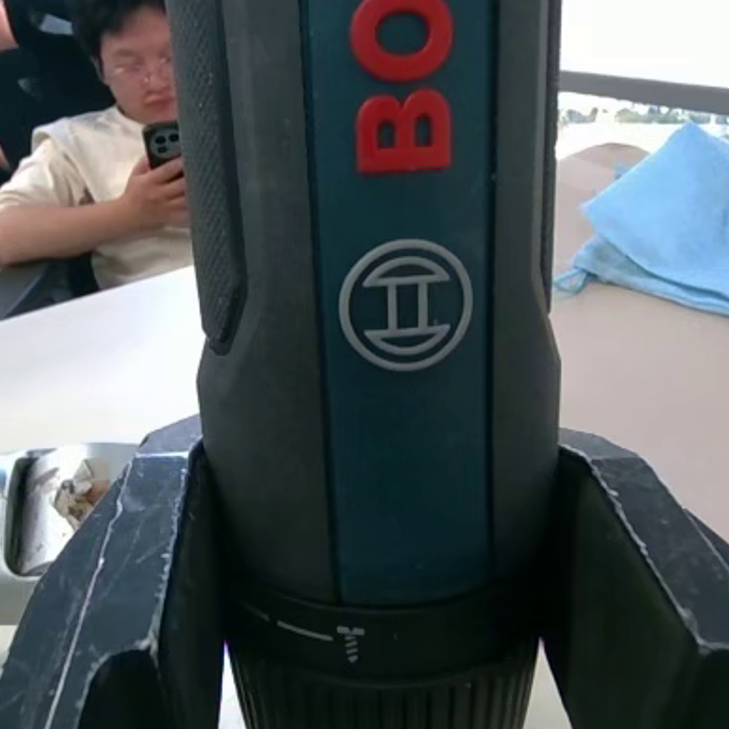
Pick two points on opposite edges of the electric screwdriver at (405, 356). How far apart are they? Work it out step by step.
True size ≈ 3.4 cm
Edge pixels: (204, 356), (556, 356)
Size in pixels = 556 − 204 = 352 px
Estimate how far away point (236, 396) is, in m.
0.07
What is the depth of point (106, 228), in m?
0.99
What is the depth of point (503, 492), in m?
0.07
